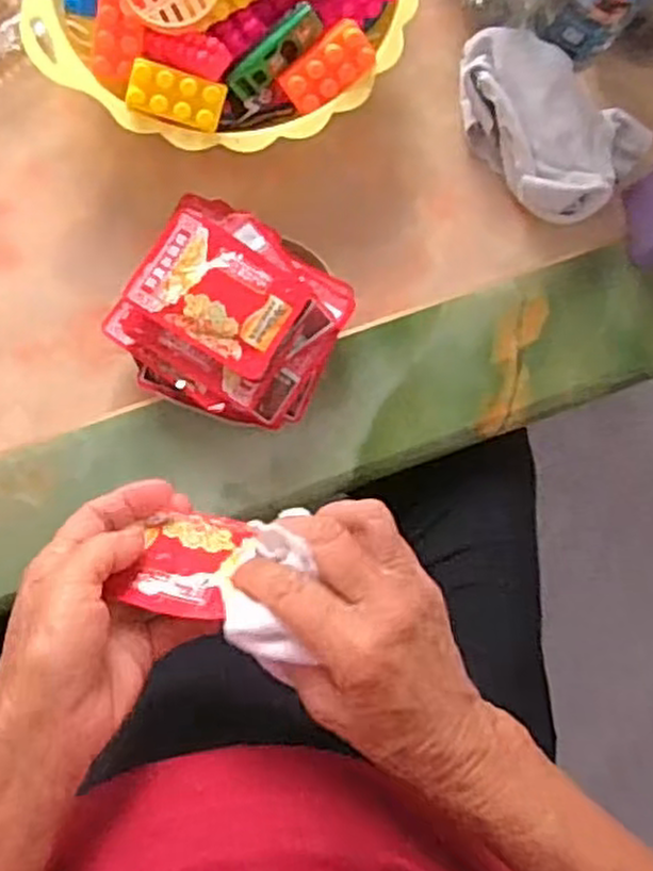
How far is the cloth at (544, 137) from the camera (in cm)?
55.7
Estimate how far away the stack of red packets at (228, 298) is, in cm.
52.1
